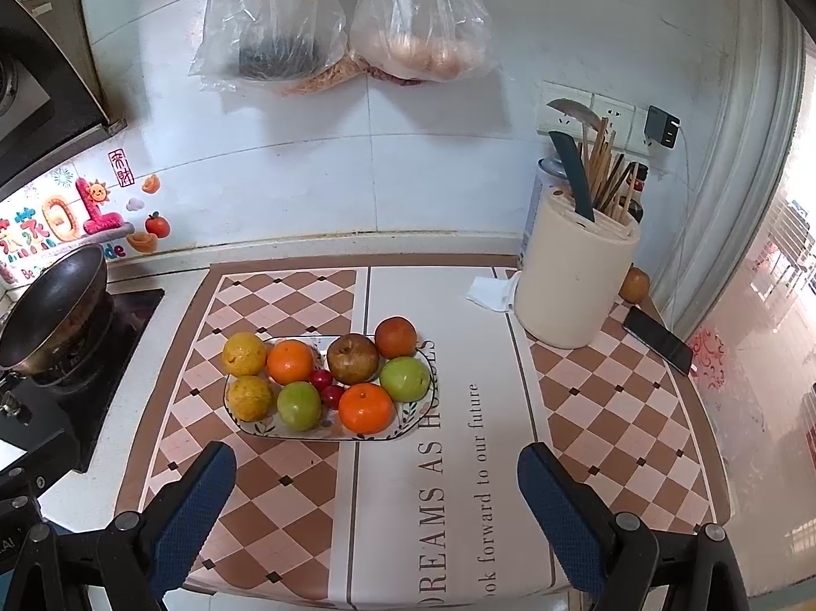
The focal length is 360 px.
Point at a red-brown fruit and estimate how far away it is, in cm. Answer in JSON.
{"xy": [396, 337], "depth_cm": 43.2}
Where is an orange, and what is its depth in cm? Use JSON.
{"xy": [634, 286], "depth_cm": 51.9}
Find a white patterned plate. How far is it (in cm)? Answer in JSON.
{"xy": [257, 428], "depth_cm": 42.2}
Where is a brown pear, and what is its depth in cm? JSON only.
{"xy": [353, 358], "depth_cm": 42.7}
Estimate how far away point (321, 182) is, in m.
0.546
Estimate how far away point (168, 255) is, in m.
0.646
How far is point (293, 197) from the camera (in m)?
0.570
